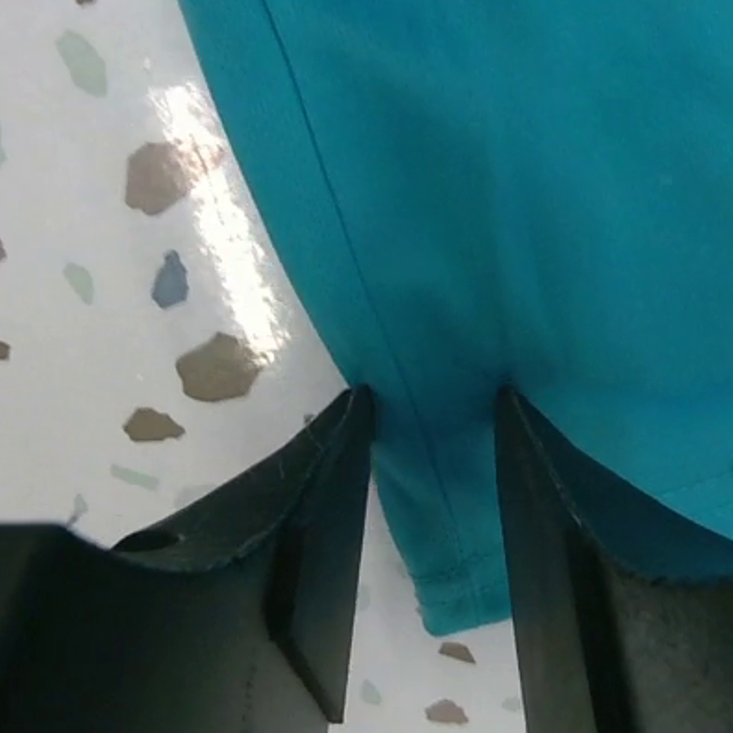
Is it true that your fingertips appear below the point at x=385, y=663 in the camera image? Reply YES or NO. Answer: NO
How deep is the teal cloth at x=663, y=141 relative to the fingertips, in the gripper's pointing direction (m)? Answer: around 0.028 metres
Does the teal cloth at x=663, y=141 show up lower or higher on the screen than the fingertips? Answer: higher
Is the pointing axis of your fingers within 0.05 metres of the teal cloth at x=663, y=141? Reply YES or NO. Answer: NO
